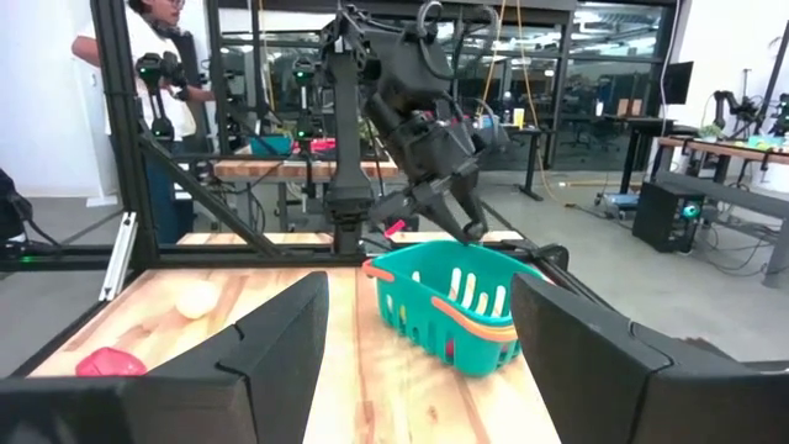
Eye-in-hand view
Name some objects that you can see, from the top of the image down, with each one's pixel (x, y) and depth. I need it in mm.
black monitor: [677, 78], 3473 mm
teal plastic basket: [281, 144], 1972 mm
black computer tower: [667, 218], 3201 mm
pale yellow ball: [196, 300], 562 mm
teal plastic basket: [472, 322], 426 mm
red object: [104, 361], 393 mm

